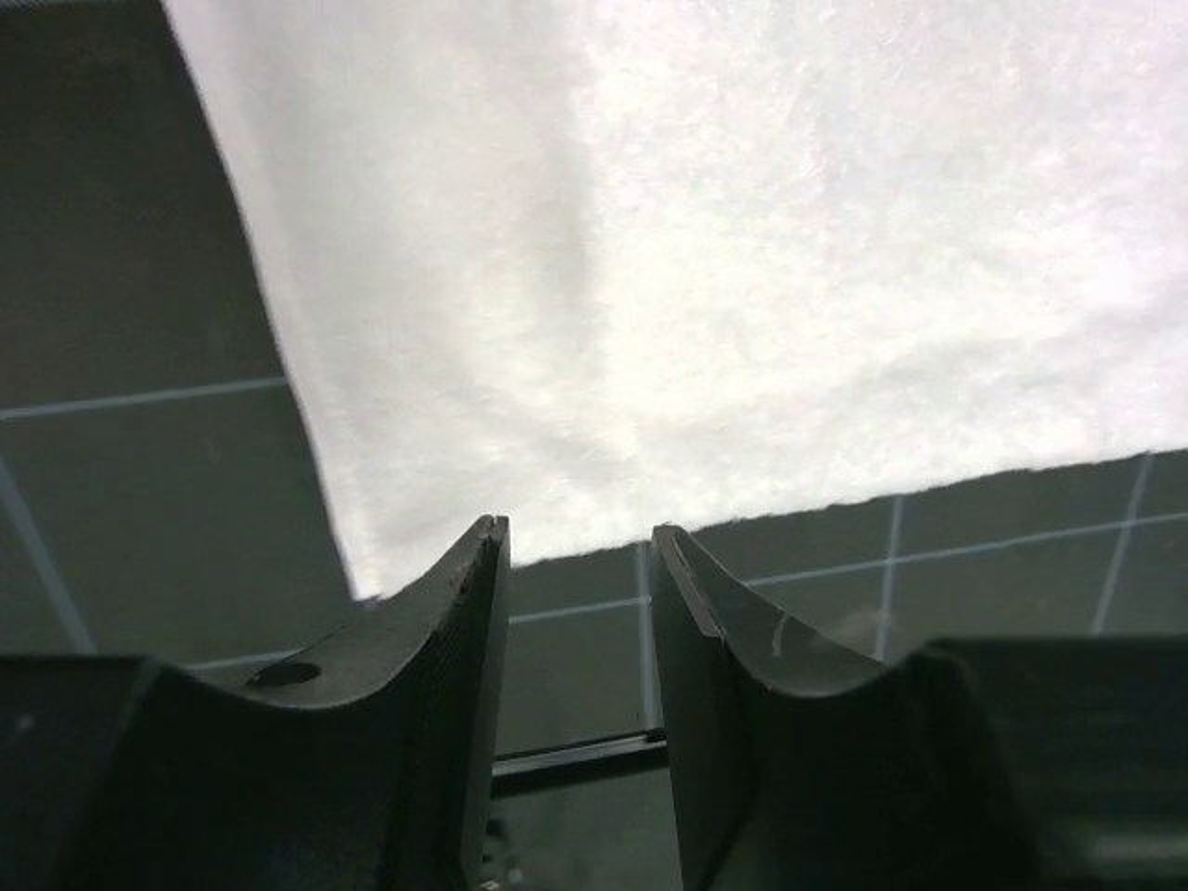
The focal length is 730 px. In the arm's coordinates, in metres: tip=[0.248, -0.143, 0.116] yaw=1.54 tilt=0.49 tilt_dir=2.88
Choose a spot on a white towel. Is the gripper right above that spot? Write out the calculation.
White towel: at (617, 268)
Where the gripper would land: (546, 393)
Error right in the image ≈ 0.022 m
Error up in the image ≈ 0.039 m
Image right, in the arm's axes = (cos(yaw), sin(yaw)) = (cos(1.54), sin(1.54)) = (0.031, 1.000)
Image up, in the arm's axes = (-sin(yaw), cos(yaw)) = (-1.000, 0.031)
Move = error right · image right + error up · image up = 0.022 · (0.031, 1.000) + 0.039 · (-1.000, 0.031) = (-0.038, 0.023) m
Goal = tip + move = (0.248, -0.143) + (-0.038, 0.023) = (0.210, -0.120) m
Distance to move = √((-0.038)² + 0.023²) = 0.044 m
Lined up (within 0.02 m)? 0.044 ≥ 0.02, so no
